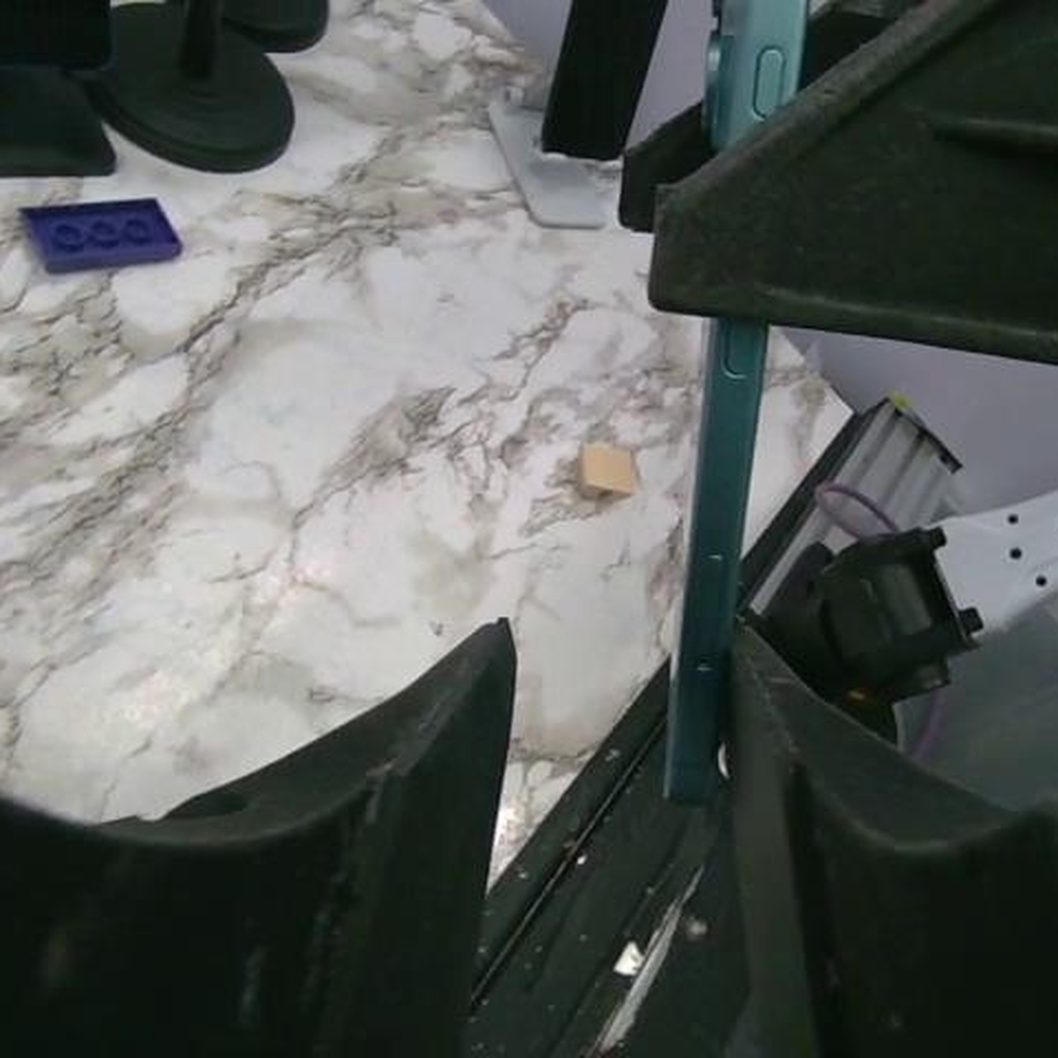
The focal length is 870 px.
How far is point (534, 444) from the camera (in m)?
0.54
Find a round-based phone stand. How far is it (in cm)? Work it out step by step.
Position in the image: (190, 89)
Edges: (89, 85), (285, 85)
Span in the image = 285 - 89 = 196 px
Actual span ≈ 10.6 cm
Depth = focal length · actual span / span in the image = 870 · 10.6 / 196 = 47.1 cm
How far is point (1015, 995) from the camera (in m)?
0.03
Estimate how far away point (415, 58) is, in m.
0.62
